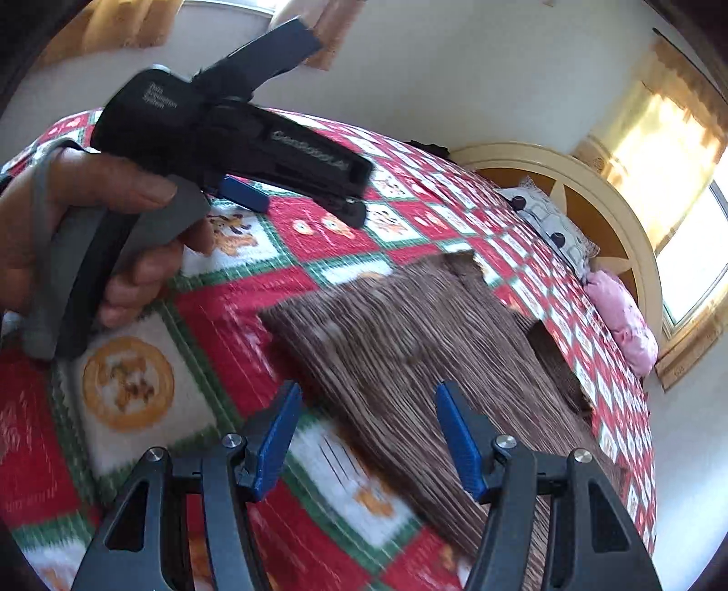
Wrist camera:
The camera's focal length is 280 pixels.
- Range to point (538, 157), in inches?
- About 49.0 in
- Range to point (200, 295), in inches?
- About 5.6 in
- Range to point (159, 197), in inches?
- About 3.3 in
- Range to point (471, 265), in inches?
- About 11.7 in
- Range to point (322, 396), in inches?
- About 5.5 in
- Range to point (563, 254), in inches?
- About 41.7 in
